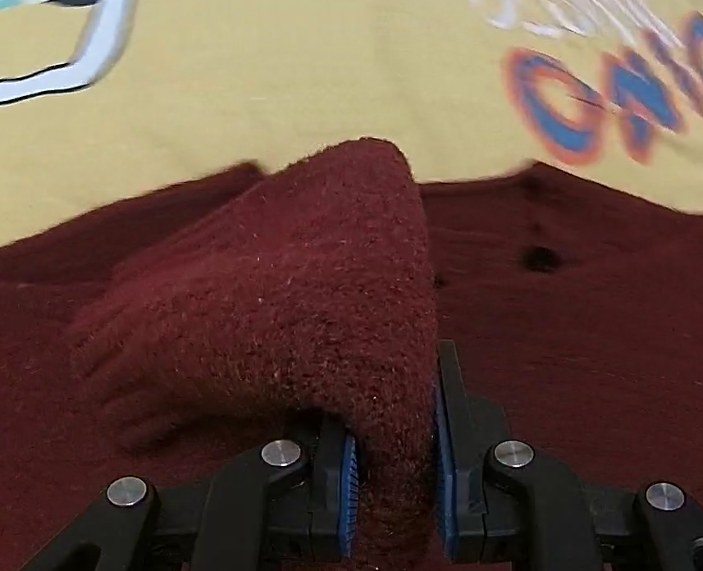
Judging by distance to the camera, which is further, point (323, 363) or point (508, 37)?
point (508, 37)

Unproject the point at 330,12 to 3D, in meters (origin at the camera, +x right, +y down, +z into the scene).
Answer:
(-0.020, -0.215, 0.359)

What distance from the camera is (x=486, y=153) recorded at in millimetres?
309

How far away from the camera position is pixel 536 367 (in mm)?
242

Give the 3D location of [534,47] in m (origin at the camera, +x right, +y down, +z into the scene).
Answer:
(0.152, -0.197, 0.369)

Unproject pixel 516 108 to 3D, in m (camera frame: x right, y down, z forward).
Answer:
(0.117, -0.125, 0.331)

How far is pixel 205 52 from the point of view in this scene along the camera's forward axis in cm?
32.6

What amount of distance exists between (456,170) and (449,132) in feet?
0.10

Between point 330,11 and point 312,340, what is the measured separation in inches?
13.83

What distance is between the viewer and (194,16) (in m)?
0.34

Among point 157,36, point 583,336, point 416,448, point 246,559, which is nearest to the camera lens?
point 246,559

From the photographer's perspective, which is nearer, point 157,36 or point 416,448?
point 416,448

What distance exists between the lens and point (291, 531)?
0.221 feet

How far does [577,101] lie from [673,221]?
123 millimetres

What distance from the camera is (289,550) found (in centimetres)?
6.9

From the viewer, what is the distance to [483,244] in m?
0.27

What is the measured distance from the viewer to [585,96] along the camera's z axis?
0.35 m

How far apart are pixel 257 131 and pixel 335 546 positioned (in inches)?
10.70

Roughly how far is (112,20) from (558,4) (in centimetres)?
41.8

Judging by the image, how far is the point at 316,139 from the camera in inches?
11.80

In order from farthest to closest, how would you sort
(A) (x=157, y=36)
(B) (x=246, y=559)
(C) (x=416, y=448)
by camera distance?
(A) (x=157, y=36)
(C) (x=416, y=448)
(B) (x=246, y=559)

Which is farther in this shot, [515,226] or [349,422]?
[515,226]

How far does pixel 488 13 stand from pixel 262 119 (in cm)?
23.5
